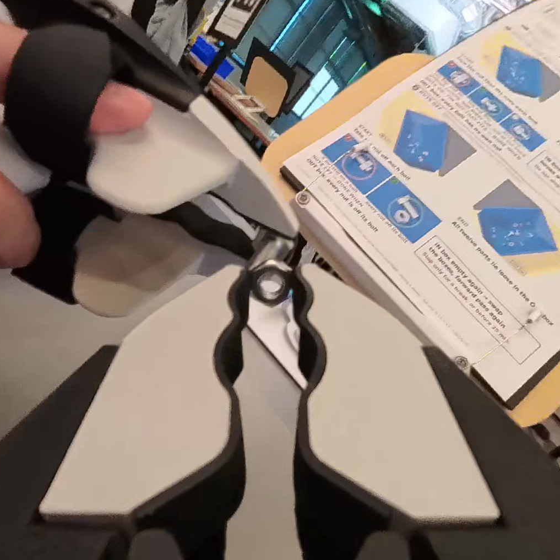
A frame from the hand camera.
For the surface at <90, 152> versus the surface at <365, 175>, the deeper object is the surface at <365, 175>.
For the surface at <110, 308> versus the surface at <120, 456>, the deeper object is the surface at <110, 308>.
For the surface at <494, 30> versus the surface at <34, 505>, the deeper object is the surface at <494, 30>.
The vector from the surface at <110, 308> to the surface at <65, 357> has a length of 12.8 centimetres.
